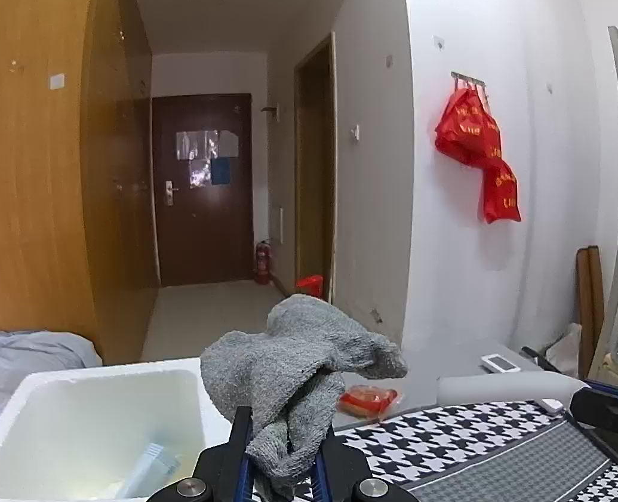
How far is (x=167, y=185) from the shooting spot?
11.724 feet

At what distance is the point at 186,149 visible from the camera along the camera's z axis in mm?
3573

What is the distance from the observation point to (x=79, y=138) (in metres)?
1.112

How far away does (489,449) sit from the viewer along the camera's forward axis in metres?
0.379

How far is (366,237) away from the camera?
1872mm

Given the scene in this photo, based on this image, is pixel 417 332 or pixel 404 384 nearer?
pixel 404 384

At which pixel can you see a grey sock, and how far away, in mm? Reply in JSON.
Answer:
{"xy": [299, 378], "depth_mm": 103}

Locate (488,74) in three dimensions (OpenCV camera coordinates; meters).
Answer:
(0.846, -0.875, 1.458)

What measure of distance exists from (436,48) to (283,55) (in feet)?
6.848

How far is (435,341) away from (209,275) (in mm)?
2798

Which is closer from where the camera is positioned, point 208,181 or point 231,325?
point 231,325

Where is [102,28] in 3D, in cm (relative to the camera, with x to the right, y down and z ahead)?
(-88.9, -108.6, 126.8)

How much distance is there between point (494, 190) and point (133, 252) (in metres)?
2.152

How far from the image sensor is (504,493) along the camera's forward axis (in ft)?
0.985

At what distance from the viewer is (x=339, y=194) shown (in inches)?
85.08

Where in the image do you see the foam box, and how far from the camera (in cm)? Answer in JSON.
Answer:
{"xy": [80, 438], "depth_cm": 24.8}

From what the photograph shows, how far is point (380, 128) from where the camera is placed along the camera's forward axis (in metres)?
1.649

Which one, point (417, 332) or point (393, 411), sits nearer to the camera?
point (393, 411)

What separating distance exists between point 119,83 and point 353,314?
1.920m
